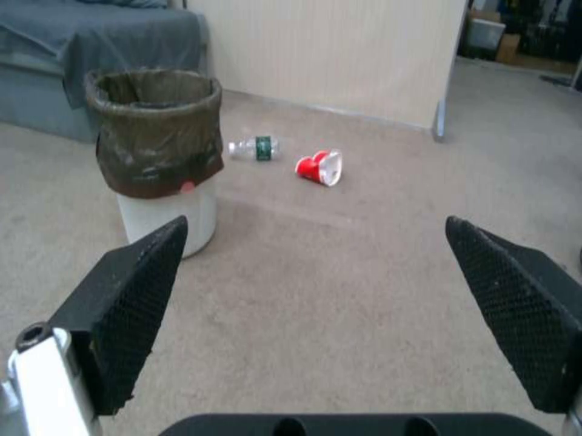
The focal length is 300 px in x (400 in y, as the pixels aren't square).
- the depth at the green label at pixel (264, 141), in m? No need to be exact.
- 1.04 m
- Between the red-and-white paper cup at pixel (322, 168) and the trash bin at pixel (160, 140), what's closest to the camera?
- The trash bin
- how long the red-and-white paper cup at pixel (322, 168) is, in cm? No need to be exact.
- 15 cm
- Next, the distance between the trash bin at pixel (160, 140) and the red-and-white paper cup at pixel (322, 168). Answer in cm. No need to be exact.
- 52 cm
